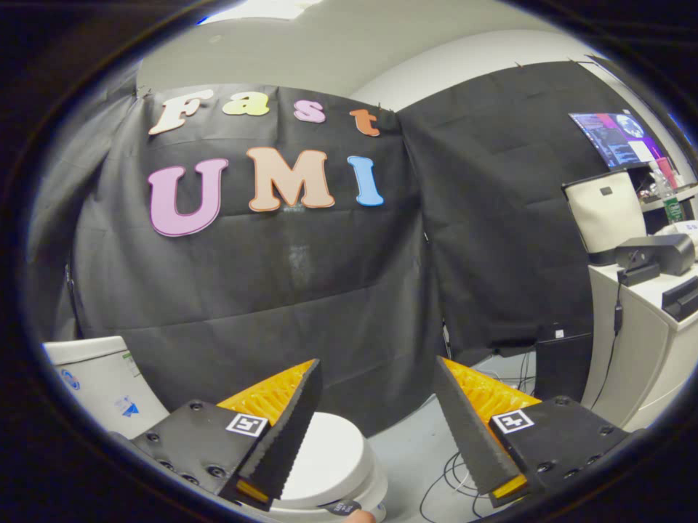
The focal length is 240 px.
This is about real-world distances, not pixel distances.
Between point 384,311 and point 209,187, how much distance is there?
2.796 feet

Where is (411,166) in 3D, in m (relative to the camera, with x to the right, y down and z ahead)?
(0.342, -0.629, 1.231)

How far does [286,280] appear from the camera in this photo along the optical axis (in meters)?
0.773

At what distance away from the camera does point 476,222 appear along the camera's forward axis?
1025 millimetres

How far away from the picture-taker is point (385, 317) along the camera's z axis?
923mm

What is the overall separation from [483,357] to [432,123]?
1559 mm

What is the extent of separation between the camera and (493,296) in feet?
3.230

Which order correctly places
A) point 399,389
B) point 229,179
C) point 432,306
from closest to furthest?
point 229,179
point 399,389
point 432,306

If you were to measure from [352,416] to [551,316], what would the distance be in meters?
1.000

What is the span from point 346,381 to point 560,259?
1.067 m

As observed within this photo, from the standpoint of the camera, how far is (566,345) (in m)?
0.363

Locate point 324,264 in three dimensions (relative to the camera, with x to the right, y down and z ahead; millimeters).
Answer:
(-88, 10, 851)

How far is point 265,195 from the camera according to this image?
30.40 inches

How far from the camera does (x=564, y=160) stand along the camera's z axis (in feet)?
2.149

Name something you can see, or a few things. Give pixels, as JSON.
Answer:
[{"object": "closed toilet lid", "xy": [328, 454]}]

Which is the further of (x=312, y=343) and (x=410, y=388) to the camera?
(x=410, y=388)

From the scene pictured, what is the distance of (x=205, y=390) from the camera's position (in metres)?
0.525

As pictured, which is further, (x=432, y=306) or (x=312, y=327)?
(x=432, y=306)
